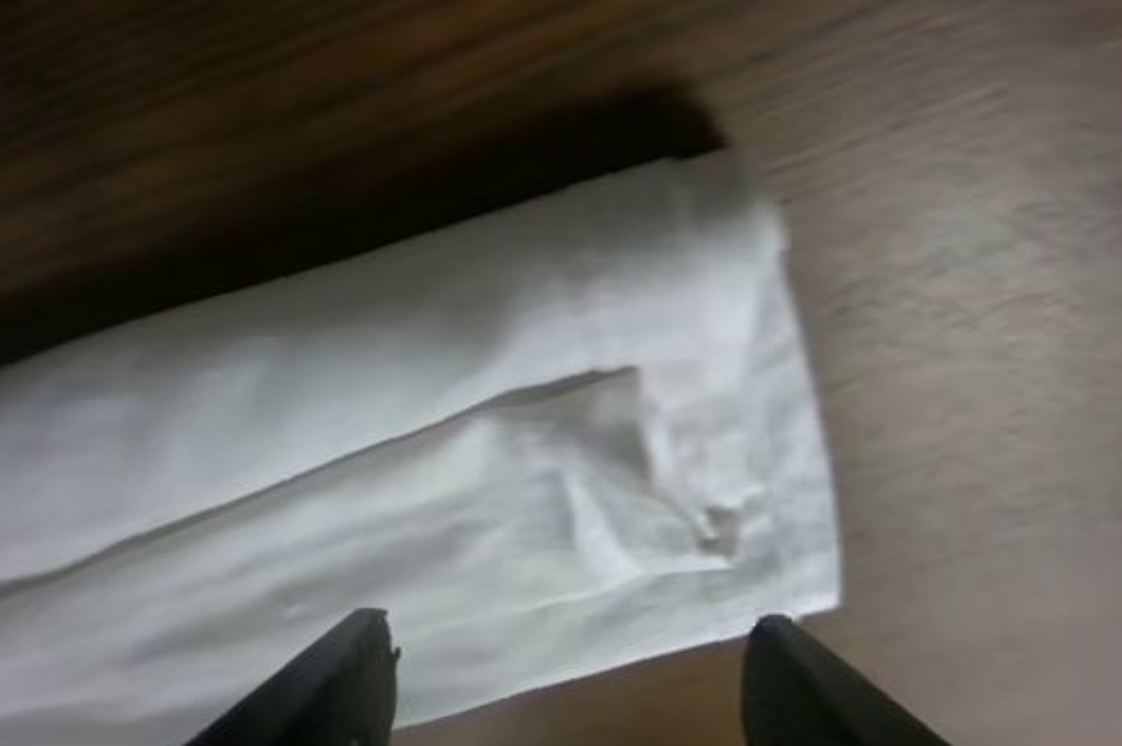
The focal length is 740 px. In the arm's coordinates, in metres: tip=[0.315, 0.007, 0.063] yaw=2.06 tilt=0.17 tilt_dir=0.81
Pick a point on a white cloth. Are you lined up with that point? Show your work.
White cloth: at (471, 430)
Spot straight below the gripper: (553, 387)
Offset right in the image ≈ -0.016 m
Offset up in the image ≈ -0.012 m
Image right, in the arm's axes = (cos(yaw), sin(yaw)) = (cos(2.06), sin(2.06)) = (-0.470, 0.883)
Image up, in the arm's axes = (-sin(yaw), cos(yaw)) = (-0.883, -0.470)
Move = offset right × image right + offset up × image up = -0.016 × (-0.470, 0.883) + (-0.012) × (-0.883, -0.470) = (0.018, -0.008) m
New position = tip + move = (0.315, 0.007) + (0.018, -0.008) = (0.333, -0.001) m
Distance to move = √(0.018² + (-0.008)²) = 0.01970 m
Lined up (within 0.02 m)? 0.01970 < 0.02, so yes
